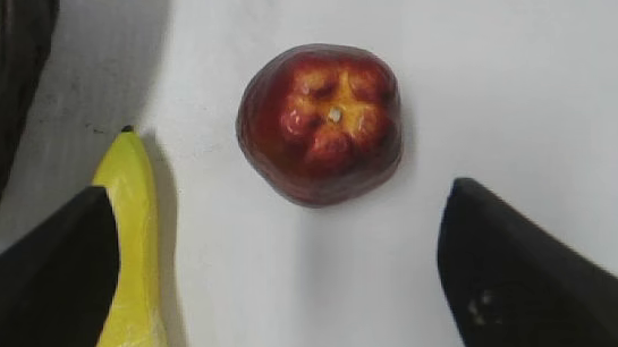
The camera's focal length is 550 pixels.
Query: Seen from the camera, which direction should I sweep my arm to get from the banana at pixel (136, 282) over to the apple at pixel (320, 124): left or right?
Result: right
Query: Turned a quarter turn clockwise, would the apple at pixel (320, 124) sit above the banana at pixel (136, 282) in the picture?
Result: no
